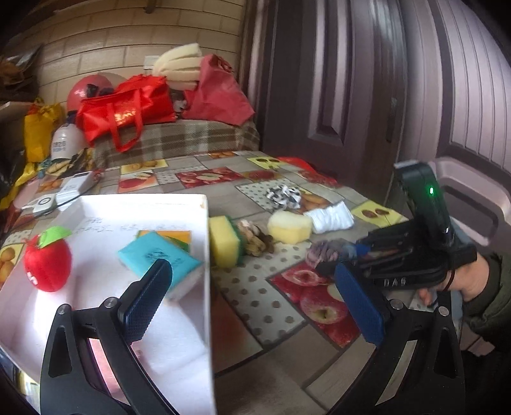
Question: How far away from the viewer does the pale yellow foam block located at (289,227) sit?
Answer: 28.0 cm.

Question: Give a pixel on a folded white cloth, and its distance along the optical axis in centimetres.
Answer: (332,217), 31.2 cm

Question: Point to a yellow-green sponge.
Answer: (224,241)

